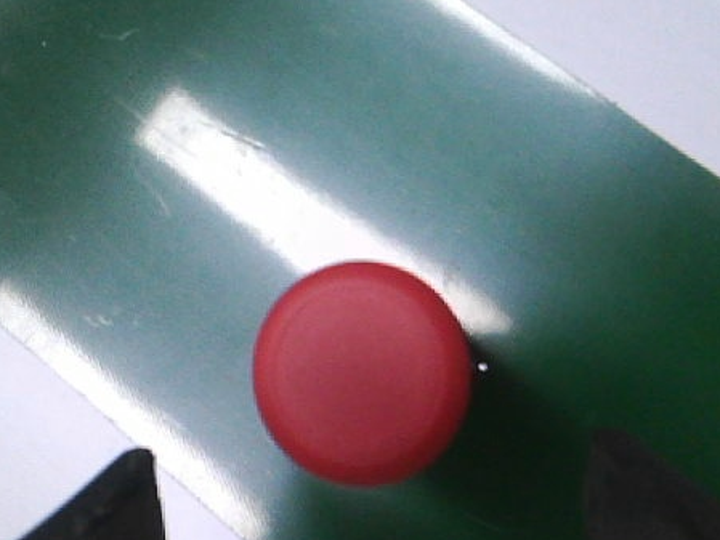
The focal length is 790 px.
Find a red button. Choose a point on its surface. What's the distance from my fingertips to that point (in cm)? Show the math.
Where the fingertips would meet: at (385, 502), depth ≈ 11.7 cm
Red button: at (361, 356), depth ≈ 13.3 cm
Ahead = object depth − fingertip depth = 13.3 − 11.7 = 1.6 cm
Right of the fingertips ≈ -0.4 cm
Down from the fingertips ≈ -2.0 cm
Total distance = √(ahead² + right² + down²) = √(1.6² + (-0.4)² + (-2.0)²) = 2.6 cm
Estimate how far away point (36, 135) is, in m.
0.226
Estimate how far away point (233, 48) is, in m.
0.221
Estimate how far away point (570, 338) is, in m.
0.202
